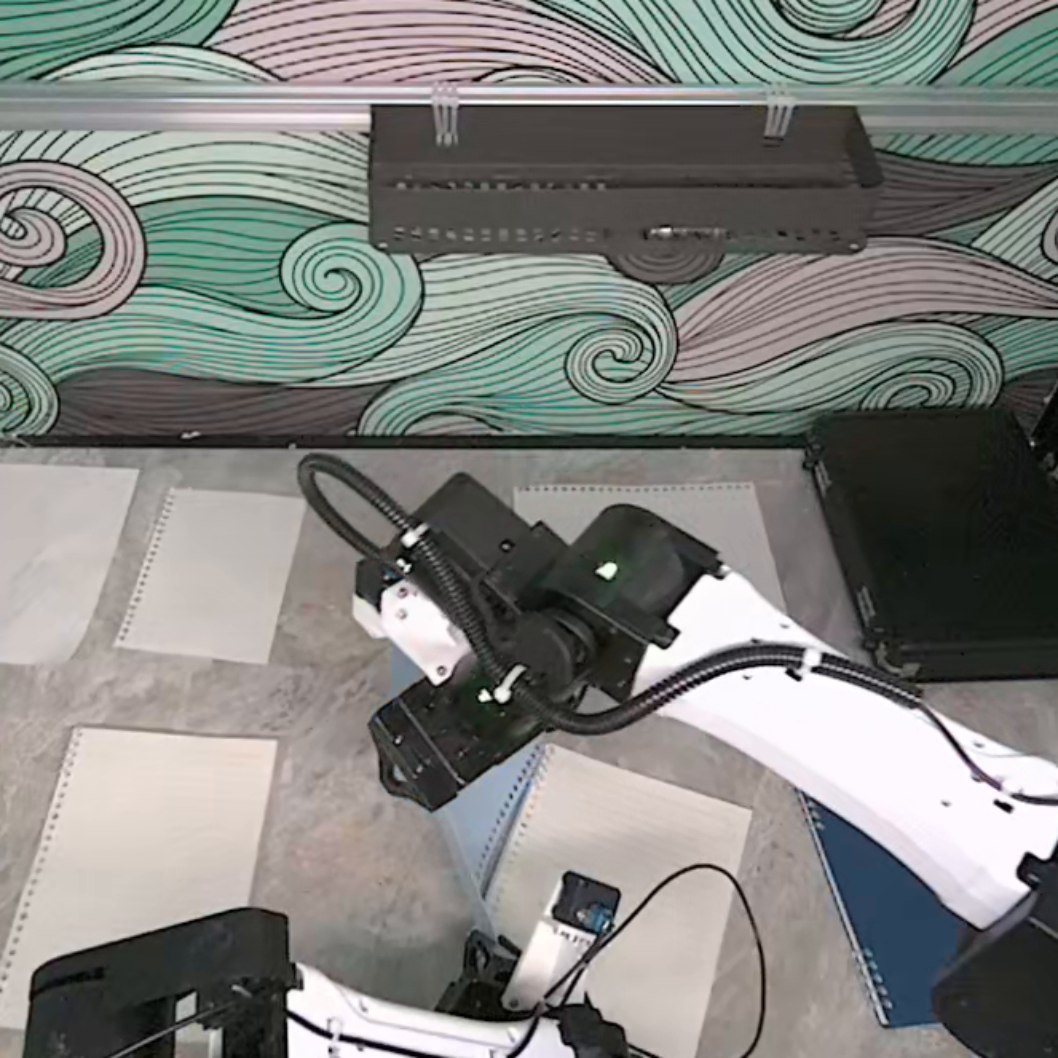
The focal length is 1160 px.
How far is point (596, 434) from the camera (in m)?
1.28
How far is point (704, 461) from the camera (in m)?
1.21
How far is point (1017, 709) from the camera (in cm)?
102.1
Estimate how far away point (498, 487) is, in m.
1.21
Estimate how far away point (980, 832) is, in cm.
46.7
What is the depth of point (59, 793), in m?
0.97
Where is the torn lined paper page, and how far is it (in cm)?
(21, 565), 112.8 cm
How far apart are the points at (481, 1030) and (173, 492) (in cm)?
77.0
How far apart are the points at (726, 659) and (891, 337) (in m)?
0.80
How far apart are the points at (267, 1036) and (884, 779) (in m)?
0.27
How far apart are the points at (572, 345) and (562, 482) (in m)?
0.14
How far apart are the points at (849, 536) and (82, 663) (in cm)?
72.5
